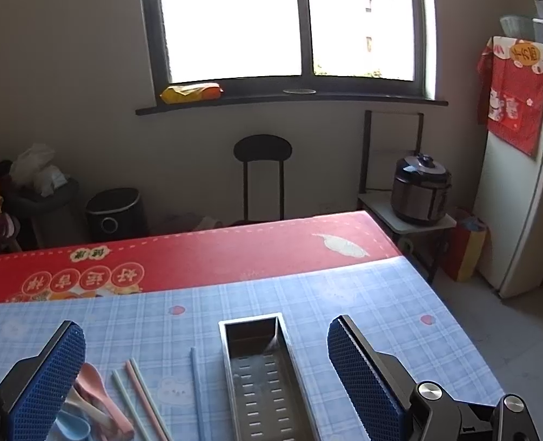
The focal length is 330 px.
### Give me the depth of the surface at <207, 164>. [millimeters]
1427 millimeters

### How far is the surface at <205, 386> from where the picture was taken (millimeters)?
417 millimeters

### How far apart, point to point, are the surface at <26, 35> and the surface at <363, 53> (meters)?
1.589 meters

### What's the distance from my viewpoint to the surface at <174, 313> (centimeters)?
54.2 centimeters

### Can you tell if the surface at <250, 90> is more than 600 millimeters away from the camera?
Yes

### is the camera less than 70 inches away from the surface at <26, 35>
Yes

